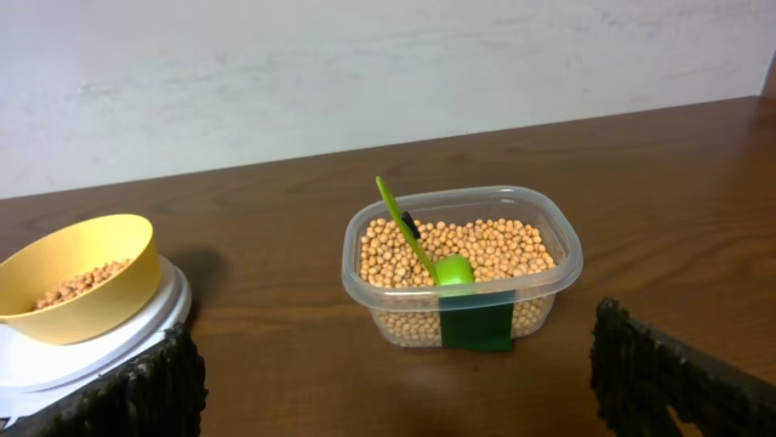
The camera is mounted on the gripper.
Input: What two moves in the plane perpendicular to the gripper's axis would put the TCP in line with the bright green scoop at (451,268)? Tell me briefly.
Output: The gripper should go 4.6 centimeters right and 7.6 centimeters down.
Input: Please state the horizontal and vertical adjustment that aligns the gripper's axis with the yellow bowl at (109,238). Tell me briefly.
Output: Move the gripper 25.0 centimeters left and 9.4 centimeters down.
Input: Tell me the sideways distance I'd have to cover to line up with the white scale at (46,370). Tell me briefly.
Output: For the white scale at (46,370): 23.5 centimeters left.
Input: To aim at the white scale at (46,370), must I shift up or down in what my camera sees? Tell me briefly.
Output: It's down.
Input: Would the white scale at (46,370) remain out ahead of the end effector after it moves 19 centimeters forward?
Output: No.
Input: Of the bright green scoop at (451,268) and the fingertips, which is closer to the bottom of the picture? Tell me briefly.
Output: The fingertips are nearer the bottom of the picture than the bright green scoop at (451,268).
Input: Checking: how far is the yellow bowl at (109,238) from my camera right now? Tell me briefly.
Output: Roughly 35.3 centimeters.
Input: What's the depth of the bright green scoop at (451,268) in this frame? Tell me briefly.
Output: Its depth is about 27.4 centimeters.
